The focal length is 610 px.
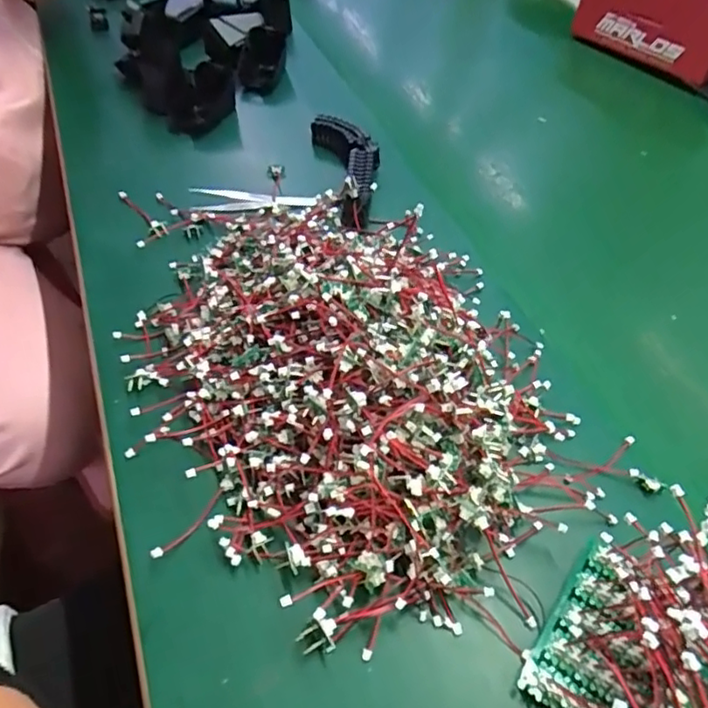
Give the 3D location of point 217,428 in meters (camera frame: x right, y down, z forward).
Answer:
(-0.081, 0.044, 0.366)

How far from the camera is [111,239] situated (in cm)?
48.6

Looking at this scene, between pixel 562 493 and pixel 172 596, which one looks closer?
pixel 172 596

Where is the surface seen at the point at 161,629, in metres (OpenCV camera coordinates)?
(-0.095, 0.136, 0.303)

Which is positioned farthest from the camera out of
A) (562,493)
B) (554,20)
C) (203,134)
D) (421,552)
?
(554,20)

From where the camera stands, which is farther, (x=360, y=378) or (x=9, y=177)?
(x=9, y=177)

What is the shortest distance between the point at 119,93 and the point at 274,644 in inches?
23.01

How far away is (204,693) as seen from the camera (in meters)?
0.28

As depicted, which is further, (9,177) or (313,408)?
(9,177)

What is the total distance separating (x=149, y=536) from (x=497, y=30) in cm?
116.8

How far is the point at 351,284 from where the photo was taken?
1.197ft

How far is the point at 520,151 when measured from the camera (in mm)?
1359

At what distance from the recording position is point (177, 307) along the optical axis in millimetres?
432

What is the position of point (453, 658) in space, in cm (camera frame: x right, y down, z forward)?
(4.8, 14.7, 29.7)

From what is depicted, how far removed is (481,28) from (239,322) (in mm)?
1051

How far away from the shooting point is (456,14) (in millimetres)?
1261

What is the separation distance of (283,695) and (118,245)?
1.138ft

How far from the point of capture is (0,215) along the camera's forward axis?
65.2 cm

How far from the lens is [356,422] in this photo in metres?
0.33

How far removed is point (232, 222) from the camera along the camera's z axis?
1.633 ft

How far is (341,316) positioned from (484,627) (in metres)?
0.18

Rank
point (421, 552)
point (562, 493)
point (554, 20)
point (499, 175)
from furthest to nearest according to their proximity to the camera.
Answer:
1. point (499, 175)
2. point (554, 20)
3. point (562, 493)
4. point (421, 552)

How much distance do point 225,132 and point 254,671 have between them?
0.49 m
